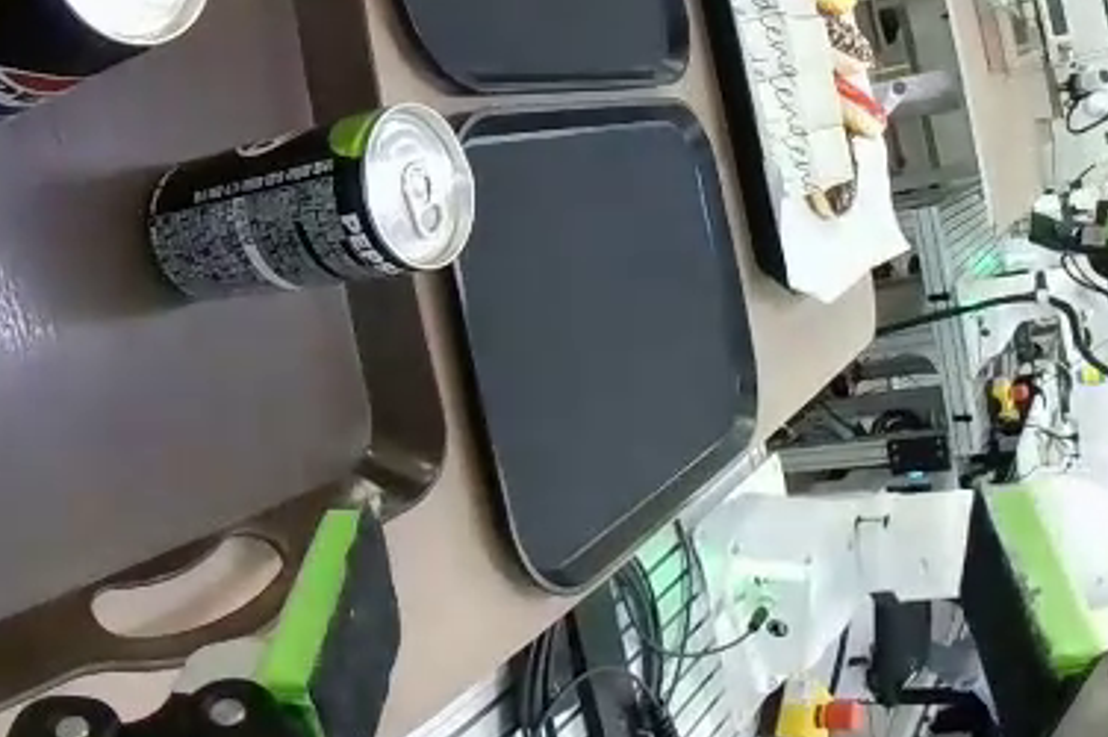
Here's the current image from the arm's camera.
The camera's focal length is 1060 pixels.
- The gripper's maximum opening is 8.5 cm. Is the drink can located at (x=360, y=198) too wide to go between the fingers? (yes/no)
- no
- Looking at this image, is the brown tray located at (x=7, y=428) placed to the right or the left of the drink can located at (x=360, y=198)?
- left
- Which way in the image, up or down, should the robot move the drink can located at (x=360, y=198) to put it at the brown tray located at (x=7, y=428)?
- down
